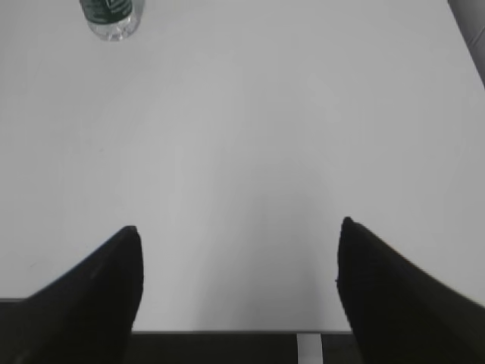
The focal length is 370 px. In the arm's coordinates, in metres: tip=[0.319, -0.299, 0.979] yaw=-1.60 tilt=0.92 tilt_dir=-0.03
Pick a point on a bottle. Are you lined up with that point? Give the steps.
Bottle: pixel (111, 19)
Spot straight below the gripper: (234, 320)
Error right in the picture ≈ -0.146 m
Error up in the picture ≈ 0.337 m
Picture right, in the arm's axes = (cos(yaw), sin(yaw)) = (cos(-1.60), sin(-1.60)) = (-0.029, -1.000)
Picture up, in the arm's axes = (-sin(yaw), cos(yaw)) = (1.000, -0.029)
Move = error right × picture right + error up × picture up = -0.146 × (-0.029, -1.000) + 0.337 × (1.000, -0.029) = (0.341, 0.136) m
Target = tip + move = (0.319, -0.299) + (0.341, 0.136) = (0.660, -0.163) m
Length of the move = √(0.341² + 0.136²) = 0.367 m
Lined up (within 0.02 m)? 0.367 ≥ 0.02, so no
